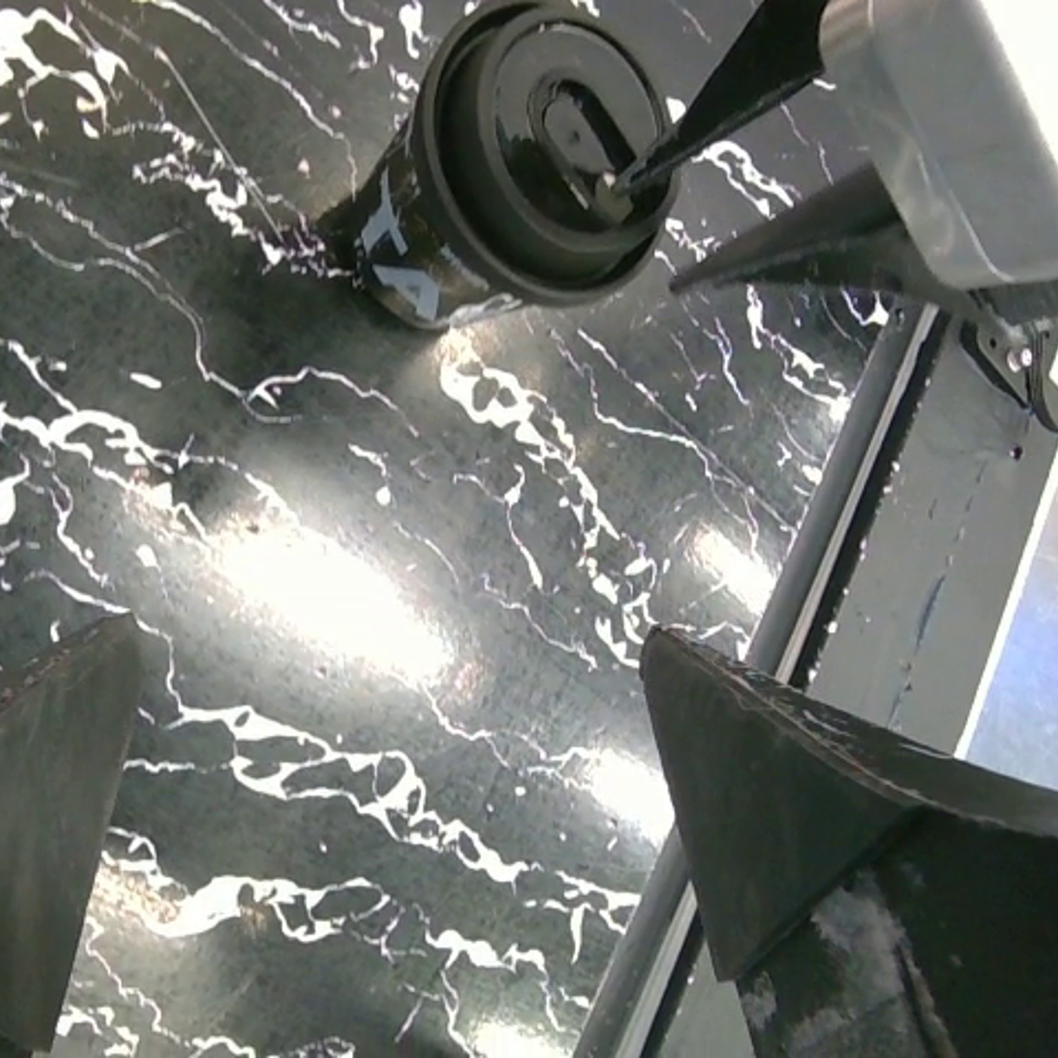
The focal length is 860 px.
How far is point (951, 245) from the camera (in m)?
0.105
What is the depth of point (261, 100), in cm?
31.3
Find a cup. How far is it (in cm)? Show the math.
Pixel: (477, 221)
Edge pixels: (413, 111), (640, 265)
Size in pixels = √((640 − 413)² + (265 − 111)²) = 274 px
Real size ≈ 8.2 cm
Distance from the camera = focal length × real size / size in pixels = 860 × 8.2 / 274 = 25.7 cm
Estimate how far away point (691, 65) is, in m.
0.407
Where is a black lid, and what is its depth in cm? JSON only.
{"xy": [549, 109], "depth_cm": 23.7}
